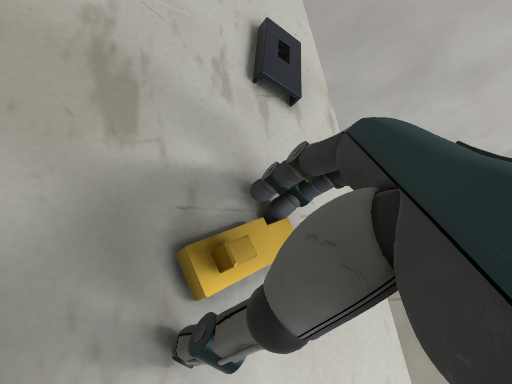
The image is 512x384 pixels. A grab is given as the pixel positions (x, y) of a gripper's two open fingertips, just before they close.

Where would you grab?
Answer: [[244, 58], [302, 72]]

